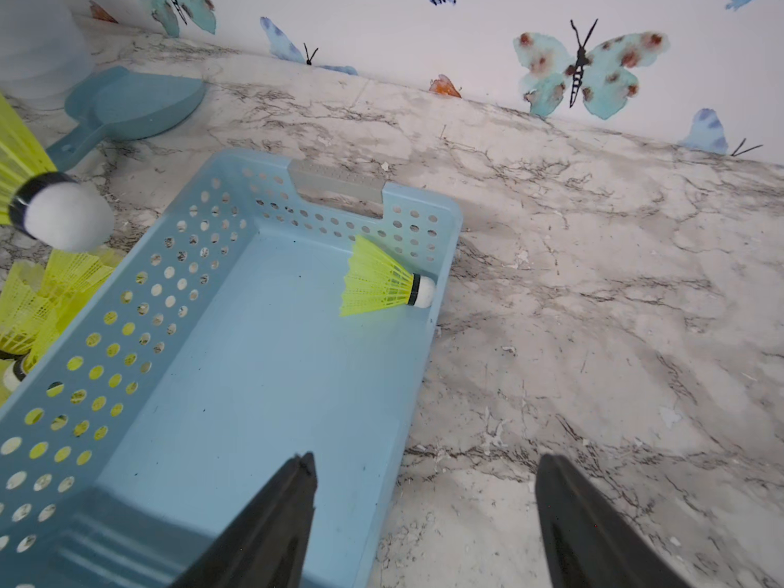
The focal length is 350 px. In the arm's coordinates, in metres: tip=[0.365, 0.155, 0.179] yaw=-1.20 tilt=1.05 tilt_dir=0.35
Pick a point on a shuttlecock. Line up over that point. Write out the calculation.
Shuttlecock: at (380, 286)
Going straight down, the gripper lands at: (410, 508)
Gap right in the image ≈ -0.026 m
Gap up in the image ≈ 0.139 m
Image right, in the arm's axes = (cos(yaw), sin(yaw)) = (cos(-1.20), sin(-1.20)) = (0.362, -0.932)
Image up, in the arm's axes = (-sin(yaw), cos(yaw)) = (0.932, 0.362)
Move = gap right × image right + gap up × image up = -0.026 × (0.362, -0.932) + 0.139 × (0.932, 0.362) = (0.120, 0.075) m
New position = tip + move = (0.365, 0.155) + (0.120, 0.075) = (0.485, 0.230) m
Length of the move = √(0.120² + 0.075²) = 0.142 m
Lined up to begin with (within 0.02 m)? 0.142 ≥ 0.02, so no
